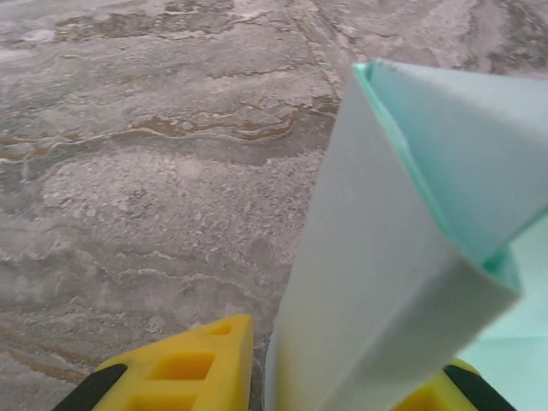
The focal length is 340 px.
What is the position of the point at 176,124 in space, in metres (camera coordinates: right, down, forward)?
(-0.054, -0.043, 0.179)

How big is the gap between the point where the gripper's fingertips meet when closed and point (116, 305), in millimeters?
72

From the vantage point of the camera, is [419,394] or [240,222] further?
[240,222]

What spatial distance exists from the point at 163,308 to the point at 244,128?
0.101 m

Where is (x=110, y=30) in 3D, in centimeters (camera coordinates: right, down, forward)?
(-10.7, -11.2, 21.2)

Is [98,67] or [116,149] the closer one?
[116,149]

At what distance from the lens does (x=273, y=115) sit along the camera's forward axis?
19.2 cm

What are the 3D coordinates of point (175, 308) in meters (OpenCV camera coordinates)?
(-0.040, 0.040, 0.130)

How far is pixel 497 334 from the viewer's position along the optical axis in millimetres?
131

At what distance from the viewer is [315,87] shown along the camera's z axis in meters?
0.209

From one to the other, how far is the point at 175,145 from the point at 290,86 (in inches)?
3.23

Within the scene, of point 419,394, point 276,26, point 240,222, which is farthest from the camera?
point 276,26

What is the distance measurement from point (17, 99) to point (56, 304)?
0.382 feet

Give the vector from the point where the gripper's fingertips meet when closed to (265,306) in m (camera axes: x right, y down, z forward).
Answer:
(-0.007, 0.006, 0.042)

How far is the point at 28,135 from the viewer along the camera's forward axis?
0.162 metres

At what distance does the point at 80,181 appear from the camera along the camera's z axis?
6.02 inches

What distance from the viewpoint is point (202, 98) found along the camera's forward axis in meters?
0.191

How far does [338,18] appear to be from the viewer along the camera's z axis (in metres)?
0.256

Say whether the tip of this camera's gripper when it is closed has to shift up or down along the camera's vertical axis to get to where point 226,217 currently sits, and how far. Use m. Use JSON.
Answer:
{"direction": "up", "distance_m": 0.030}

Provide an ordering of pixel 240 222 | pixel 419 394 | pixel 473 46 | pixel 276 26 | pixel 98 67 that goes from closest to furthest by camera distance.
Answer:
pixel 419 394 → pixel 240 222 → pixel 98 67 → pixel 276 26 → pixel 473 46

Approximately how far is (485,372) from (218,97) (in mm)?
181

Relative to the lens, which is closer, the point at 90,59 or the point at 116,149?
the point at 116,149

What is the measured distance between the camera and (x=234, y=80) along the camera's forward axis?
7.98 inches

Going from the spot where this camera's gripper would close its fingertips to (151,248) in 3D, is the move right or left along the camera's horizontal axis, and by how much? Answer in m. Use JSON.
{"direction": "left", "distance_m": 0.054}

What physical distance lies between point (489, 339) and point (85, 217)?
0.174 meters

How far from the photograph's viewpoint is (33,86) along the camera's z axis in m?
0.179

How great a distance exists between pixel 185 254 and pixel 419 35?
244 millimetres
